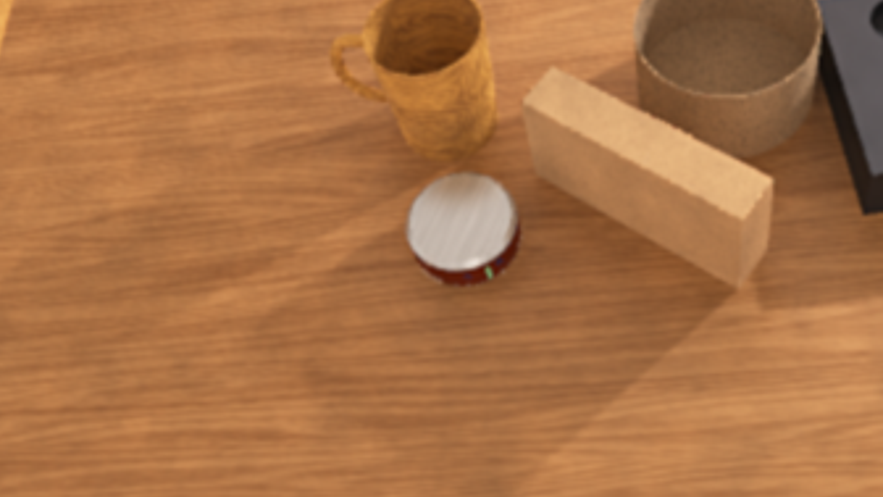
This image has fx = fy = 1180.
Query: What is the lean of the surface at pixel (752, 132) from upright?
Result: about 0°
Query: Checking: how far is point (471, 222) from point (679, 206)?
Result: about 15.7 centimetres
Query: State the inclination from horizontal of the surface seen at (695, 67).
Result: about 0°
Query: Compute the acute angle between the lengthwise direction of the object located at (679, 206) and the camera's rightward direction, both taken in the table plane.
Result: about 39°
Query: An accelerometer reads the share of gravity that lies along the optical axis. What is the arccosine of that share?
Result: about 32°
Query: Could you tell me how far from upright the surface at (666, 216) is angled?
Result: about 0°
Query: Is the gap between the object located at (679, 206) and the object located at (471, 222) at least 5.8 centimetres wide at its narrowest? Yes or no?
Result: no
